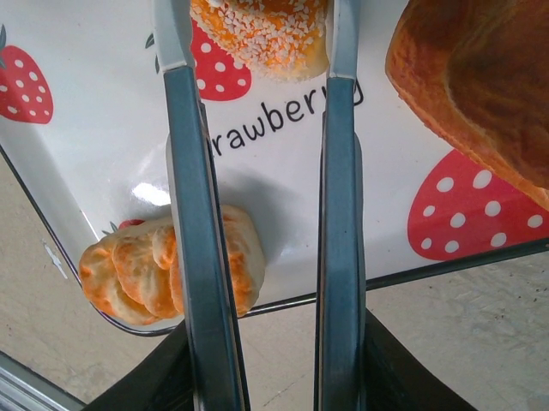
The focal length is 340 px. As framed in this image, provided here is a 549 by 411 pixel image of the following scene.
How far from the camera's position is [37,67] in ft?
0.698

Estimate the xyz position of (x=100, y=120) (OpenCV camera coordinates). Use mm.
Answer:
(-111, -53, 213)

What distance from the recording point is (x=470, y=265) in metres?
0.170

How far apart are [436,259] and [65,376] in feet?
1.156

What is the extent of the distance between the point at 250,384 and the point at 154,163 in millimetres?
179

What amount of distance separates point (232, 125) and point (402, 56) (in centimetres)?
9.5

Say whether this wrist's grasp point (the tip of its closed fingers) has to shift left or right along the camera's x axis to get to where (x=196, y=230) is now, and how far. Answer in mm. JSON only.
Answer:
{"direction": "left", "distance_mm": 19}

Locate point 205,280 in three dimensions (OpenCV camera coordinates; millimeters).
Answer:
(-15, 17, 74)

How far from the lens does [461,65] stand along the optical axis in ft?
0.376

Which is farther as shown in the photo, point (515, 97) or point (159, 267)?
point (159, 267)

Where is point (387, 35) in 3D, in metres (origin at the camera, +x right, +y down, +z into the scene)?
(0.053, -0.078, 0.155)

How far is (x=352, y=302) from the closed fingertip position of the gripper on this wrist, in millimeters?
28

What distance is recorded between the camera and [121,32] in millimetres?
191

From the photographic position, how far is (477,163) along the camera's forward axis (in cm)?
15.0

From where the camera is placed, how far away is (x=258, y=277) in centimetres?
18.7

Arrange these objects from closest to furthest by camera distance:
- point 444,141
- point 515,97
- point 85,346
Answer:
point 515,97 < point 444,141 < point 85,346

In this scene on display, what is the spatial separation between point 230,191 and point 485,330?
16.9cm

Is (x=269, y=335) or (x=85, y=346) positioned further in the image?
(x=85, y=346)

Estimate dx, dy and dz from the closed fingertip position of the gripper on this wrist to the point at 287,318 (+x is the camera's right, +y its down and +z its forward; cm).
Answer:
(0.7, 4.5, 13.1)

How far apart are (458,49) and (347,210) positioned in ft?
0.274

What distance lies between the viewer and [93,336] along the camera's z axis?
29.1 centimetres

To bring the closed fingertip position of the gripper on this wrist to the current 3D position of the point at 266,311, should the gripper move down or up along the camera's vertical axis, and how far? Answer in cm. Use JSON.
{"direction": "down", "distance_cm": 4.1}

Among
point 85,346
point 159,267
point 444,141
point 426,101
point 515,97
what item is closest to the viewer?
point 515,97

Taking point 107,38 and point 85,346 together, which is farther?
point 85,346

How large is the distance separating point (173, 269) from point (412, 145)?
0.139 metres

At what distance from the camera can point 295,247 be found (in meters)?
0.204

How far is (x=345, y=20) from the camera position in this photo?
86 mm
